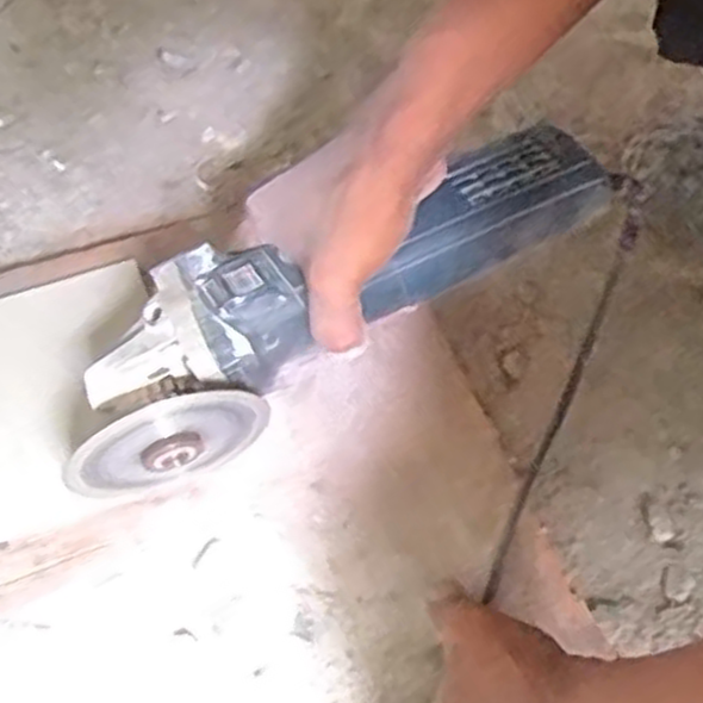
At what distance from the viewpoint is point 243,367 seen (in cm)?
43.4

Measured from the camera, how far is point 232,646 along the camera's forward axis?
45.3cm

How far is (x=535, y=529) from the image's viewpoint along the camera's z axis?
49.2cm

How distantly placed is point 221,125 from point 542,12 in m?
0.352

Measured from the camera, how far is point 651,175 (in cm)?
59.6

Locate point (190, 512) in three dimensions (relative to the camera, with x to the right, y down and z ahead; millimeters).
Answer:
(-88, 88, 490)

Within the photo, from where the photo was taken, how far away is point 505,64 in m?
0.386

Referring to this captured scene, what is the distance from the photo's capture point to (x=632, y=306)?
0.591 meters

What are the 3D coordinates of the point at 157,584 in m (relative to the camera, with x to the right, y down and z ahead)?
(-0.100, 0.121, 0.468)

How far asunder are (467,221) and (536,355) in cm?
15.4

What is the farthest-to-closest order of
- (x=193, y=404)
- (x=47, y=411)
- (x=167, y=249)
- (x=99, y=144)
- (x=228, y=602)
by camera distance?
(x=99, y=144), (x=167, y=249), (x=47, y=411), (x=228, y=602), (x=193, y=404)

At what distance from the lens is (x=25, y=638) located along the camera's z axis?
1.486 ft

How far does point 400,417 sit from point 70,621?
20.8 centimetres

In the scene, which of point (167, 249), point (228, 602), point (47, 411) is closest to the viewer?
point (228, 602)

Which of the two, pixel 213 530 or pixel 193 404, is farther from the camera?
pixel 213 530

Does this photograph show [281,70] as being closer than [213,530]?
No

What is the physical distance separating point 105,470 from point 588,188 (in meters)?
0.275

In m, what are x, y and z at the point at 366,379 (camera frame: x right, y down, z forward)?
(0.009, 0.017, 0.541)

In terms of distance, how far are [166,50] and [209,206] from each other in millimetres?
169

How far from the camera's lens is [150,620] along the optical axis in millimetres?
458

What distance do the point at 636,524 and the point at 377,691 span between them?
0.177 meters

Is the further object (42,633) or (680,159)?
(680,159)

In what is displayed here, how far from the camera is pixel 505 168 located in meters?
0.448
